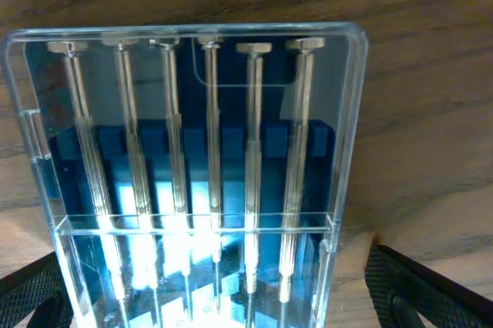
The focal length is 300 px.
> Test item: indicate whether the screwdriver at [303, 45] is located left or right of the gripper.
Easy: right.
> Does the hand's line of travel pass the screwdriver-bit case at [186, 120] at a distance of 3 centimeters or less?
no
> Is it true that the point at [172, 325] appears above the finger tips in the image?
No.
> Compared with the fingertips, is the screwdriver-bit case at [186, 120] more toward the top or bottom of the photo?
The screwdriver-bit case at [186, 120] is nearer the top of the photo than the fingertips.
